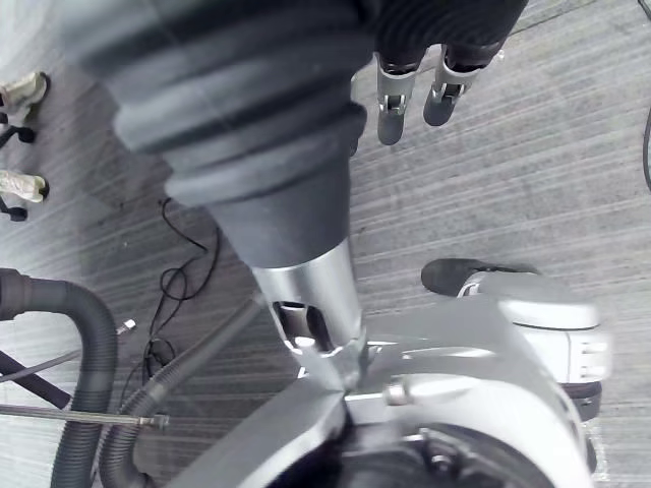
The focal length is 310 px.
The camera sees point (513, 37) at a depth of 24.8 inches.
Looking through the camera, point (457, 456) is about 3.4 inches away.
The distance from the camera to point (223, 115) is 1.9 inches.
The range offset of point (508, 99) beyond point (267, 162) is 22.2 inches.
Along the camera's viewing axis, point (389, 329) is 6.4 inches out.
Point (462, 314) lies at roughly 7.6 inches from the camera.
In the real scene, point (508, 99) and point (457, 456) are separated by 28.9 inches, point to point.
